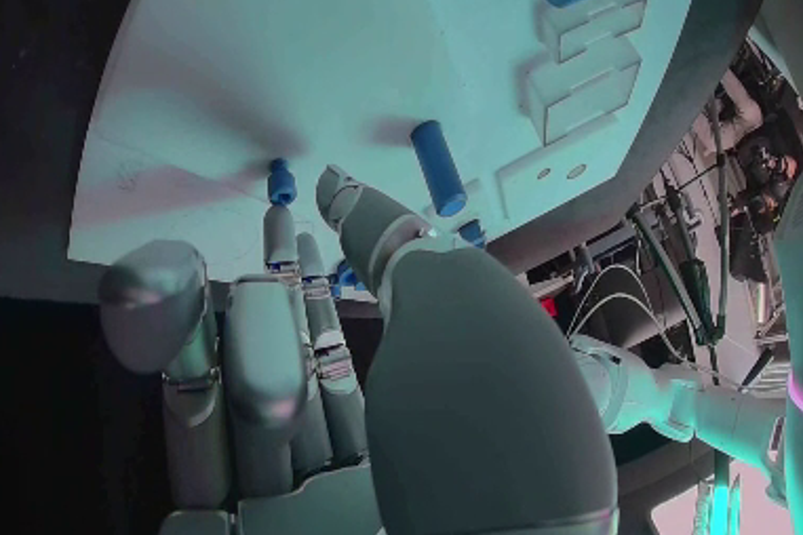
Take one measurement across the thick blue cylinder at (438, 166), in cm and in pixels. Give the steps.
Real size: about 4.2 cm
Opposite edges: (423, 123), (454, 213)
Size in pixels = sqrt((454 - 423)^2 + (213 - 123)^2) = 95 px
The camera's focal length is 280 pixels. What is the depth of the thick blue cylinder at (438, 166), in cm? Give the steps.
Distance from the camera = focal length * real size / size in pixels = 280 * 4.2 / 95 = 12.4 cm
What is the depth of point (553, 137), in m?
0.153
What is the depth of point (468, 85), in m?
0.129
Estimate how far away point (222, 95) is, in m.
0.092
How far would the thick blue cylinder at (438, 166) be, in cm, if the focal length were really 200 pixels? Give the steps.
Distance from the camera = focal length * real size / size in pixels = 200 * 4.2 / 95 = 8.8 cm
